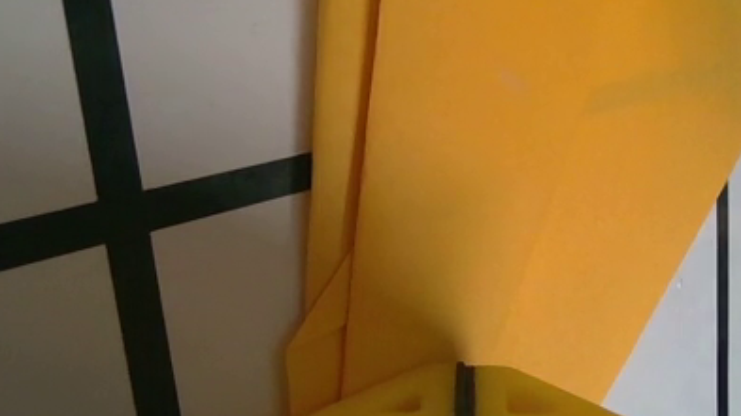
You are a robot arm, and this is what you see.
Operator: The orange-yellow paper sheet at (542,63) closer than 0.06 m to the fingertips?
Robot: yes
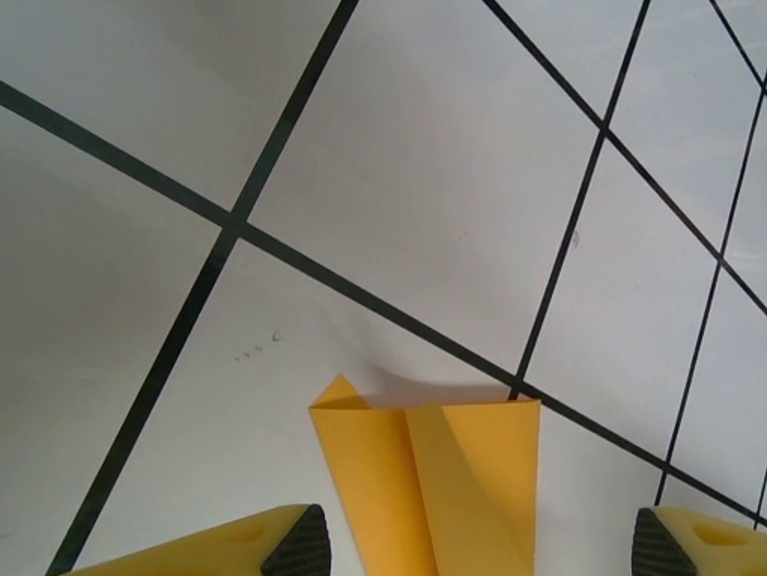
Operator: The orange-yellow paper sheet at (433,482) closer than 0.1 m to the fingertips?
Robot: yes
